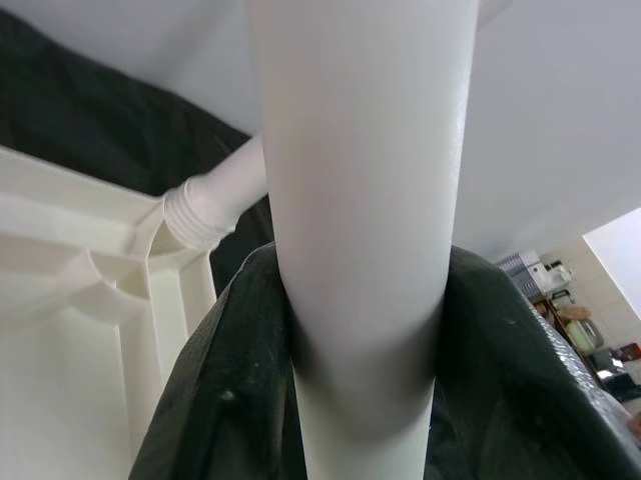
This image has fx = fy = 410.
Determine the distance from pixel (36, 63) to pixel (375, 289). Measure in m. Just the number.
0.391
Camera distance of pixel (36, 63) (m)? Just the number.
0.331
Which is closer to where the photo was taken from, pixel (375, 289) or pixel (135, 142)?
pixel (375, 289)
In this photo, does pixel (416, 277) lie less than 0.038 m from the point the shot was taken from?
no
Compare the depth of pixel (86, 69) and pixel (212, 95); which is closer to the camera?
pixel (86, 69)
